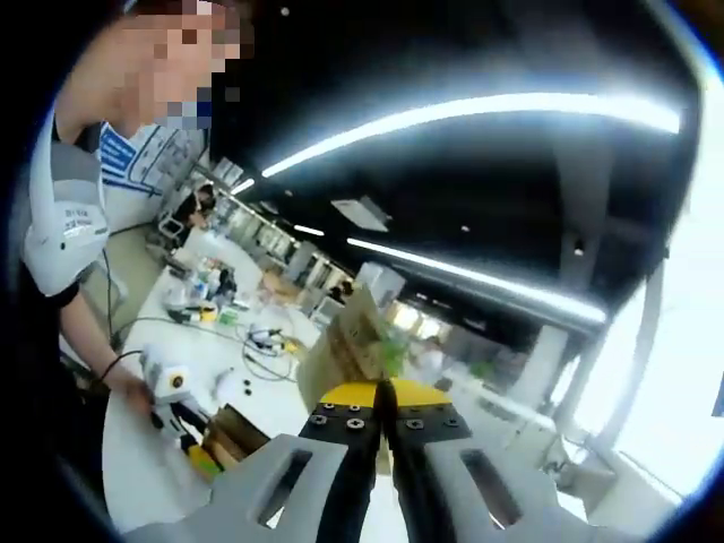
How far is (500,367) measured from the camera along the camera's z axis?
14.630 ft

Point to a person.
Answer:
(106, 82)

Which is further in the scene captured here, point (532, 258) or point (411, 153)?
point (532, 258)

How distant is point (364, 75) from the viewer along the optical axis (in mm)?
1789

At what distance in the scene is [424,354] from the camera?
285.9 cm

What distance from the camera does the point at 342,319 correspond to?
13.7cm

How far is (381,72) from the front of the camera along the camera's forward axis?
1.690 metres

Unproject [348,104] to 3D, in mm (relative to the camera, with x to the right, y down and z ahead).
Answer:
(-365, -1916, 2248)

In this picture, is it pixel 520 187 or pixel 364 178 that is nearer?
pixel 520 187

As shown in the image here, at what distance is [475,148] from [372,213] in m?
2.242

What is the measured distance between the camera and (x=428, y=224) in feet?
12.652

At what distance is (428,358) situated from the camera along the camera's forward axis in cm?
287.0

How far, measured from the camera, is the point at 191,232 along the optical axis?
243.5 cm

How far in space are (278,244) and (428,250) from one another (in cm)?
356.8

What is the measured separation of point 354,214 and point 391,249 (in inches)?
45.96

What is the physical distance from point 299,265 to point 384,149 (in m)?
3.813

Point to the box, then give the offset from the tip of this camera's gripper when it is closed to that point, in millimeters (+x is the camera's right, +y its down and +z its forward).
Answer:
[235, 436], offset (-179, 134, 63)

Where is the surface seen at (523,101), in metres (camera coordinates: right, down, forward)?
(0.883, -1.062, 1.010)

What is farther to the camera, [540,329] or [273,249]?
[273,249]
